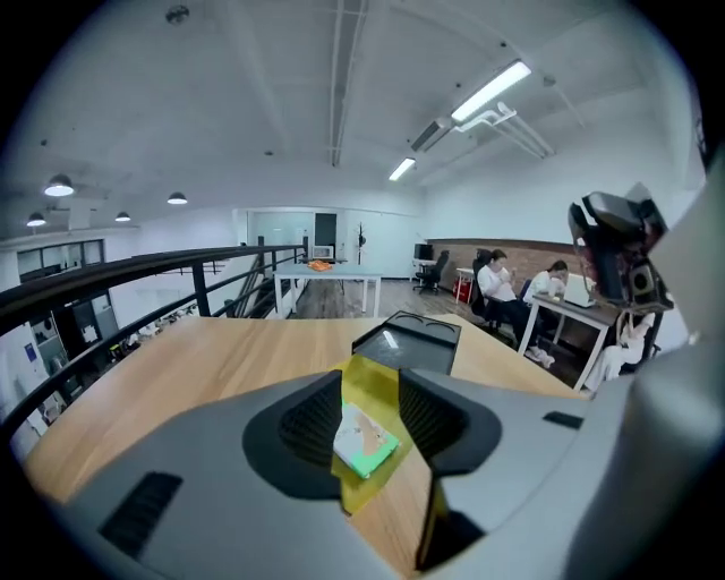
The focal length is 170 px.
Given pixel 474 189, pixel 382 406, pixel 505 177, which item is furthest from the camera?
pixel 474 189

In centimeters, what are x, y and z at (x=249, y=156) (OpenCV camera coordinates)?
(-331.3, -372.9, 355.6)

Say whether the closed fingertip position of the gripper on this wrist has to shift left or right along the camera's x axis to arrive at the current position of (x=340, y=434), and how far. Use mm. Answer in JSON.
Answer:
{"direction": "left", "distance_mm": 48}

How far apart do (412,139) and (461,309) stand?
3.75m

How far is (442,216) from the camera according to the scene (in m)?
4.42

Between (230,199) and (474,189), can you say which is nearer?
(474,189)

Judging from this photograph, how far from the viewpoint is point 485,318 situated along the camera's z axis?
5.708 ft

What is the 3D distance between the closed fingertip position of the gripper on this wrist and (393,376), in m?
0.25

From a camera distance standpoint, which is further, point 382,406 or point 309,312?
point 309,312

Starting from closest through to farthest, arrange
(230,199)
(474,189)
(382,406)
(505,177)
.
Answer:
(382,406) → (505,177) → (474,189) → (230,199)

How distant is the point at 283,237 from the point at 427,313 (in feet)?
17.75

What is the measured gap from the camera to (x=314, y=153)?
3823 mm

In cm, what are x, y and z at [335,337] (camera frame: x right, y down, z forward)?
(-9.8, 15.4, 52.4)

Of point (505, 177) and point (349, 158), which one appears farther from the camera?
point (349, 158)

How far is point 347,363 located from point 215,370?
0.33m

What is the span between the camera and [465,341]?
0.52 m

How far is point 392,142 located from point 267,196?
147.83 inches

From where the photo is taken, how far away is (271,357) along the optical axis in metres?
0.40

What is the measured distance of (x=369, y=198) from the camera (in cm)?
494.8

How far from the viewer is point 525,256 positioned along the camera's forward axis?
7.487 feet

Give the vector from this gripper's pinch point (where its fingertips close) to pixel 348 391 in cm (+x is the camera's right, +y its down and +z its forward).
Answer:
(-4.4, 14.8, 19.3)

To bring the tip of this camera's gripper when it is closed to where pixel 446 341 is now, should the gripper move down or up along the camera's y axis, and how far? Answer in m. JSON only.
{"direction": "down", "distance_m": 0.078}

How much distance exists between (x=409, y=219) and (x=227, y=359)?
5841mm

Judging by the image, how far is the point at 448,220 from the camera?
4198 mm

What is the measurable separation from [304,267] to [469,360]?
6.819 ft

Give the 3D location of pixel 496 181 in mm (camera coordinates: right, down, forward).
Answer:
(2565, -2114, 2574)

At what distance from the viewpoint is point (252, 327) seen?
1.720 ft
